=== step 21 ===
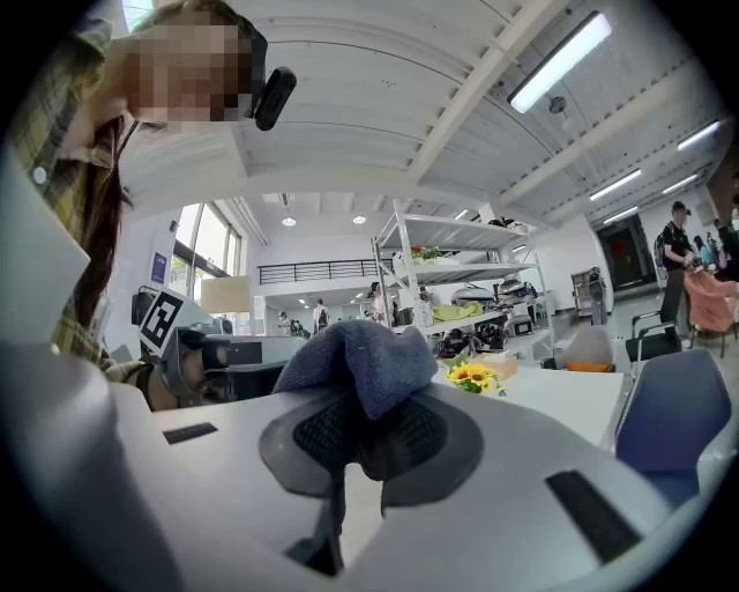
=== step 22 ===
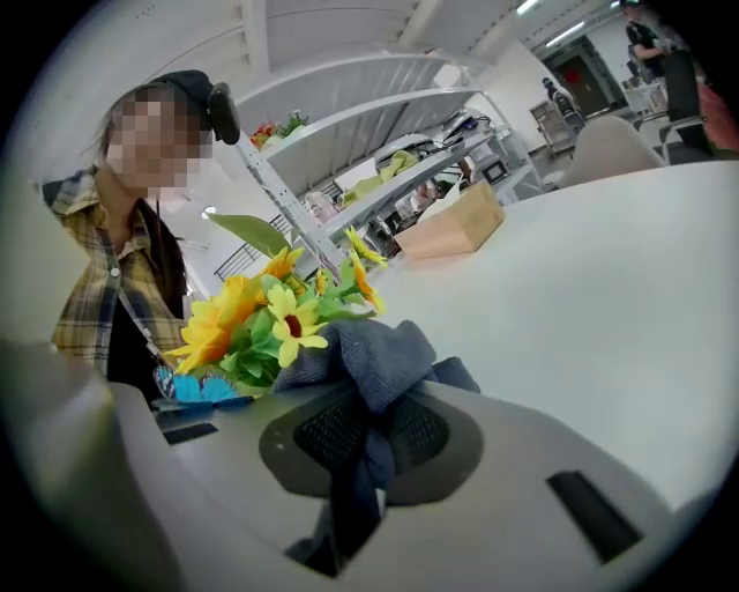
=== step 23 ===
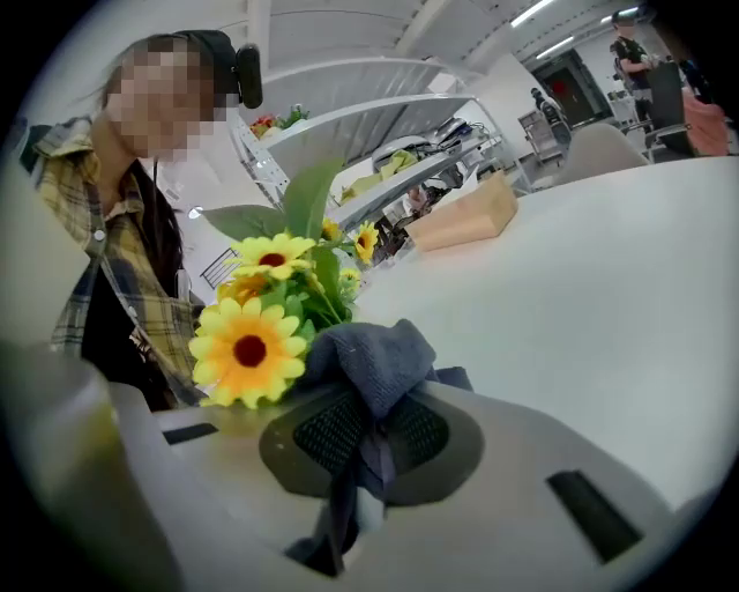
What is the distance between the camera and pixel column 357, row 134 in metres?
0.88
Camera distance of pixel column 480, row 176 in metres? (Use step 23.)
1.30
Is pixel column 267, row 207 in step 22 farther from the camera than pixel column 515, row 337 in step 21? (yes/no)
Yes
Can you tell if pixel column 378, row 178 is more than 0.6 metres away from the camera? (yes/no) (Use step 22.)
Yes
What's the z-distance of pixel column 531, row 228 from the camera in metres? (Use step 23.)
0.20
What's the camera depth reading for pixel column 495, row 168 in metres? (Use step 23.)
1.25
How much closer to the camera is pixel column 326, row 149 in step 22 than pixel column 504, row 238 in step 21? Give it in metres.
1.12
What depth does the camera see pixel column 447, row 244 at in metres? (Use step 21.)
1.97
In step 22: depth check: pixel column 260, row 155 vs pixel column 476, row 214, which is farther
pixel column 260, row 155
